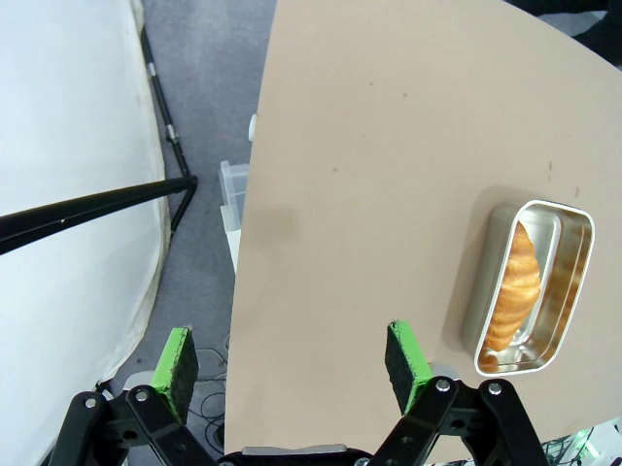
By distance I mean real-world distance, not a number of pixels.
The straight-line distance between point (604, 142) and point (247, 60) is 1074 mm.
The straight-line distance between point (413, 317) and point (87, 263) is 773 mm.
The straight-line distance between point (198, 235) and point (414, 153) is 1017 mm.
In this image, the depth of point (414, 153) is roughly 309 mm.
